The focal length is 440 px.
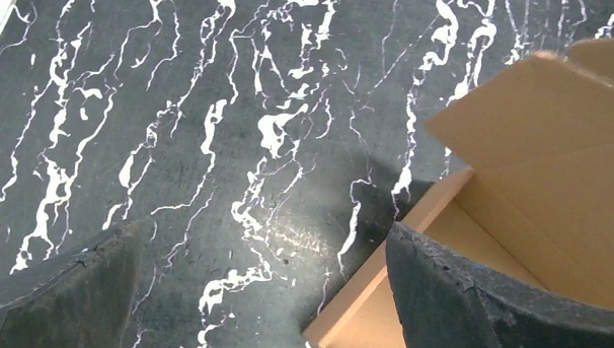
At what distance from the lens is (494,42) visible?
452mm

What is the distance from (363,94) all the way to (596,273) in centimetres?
22.6

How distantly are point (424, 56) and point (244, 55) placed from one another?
173mm

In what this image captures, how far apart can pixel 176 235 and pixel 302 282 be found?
0.111m

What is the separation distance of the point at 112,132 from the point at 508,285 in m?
0.346

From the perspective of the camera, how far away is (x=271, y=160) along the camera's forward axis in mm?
384

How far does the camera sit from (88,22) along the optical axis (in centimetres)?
38.2

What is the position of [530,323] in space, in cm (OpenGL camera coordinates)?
(3.5, -2.4, -7.2)

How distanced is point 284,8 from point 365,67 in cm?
9.6

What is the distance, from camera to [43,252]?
1.094ft

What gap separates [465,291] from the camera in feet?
0.306

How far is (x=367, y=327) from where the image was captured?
14.41 inches

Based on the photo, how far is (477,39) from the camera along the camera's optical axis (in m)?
0.450

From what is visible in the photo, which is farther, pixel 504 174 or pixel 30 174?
pixel 30 174

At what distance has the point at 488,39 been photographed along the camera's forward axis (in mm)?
452

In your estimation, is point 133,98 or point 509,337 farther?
point 133,98

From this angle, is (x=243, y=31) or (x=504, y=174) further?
(x=243, y=31)

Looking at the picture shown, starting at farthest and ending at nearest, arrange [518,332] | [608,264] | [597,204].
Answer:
[608,264] > [597,204] > [518,332]

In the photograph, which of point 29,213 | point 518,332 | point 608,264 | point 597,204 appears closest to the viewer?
point 518,332

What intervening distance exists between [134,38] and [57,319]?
355 millimetres

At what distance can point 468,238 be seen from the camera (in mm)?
395

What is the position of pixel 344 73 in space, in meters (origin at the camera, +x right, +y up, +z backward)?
(0.035, 0.094, -0.415)

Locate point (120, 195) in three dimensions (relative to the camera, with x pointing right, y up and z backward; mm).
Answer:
(-156, -18, -354)
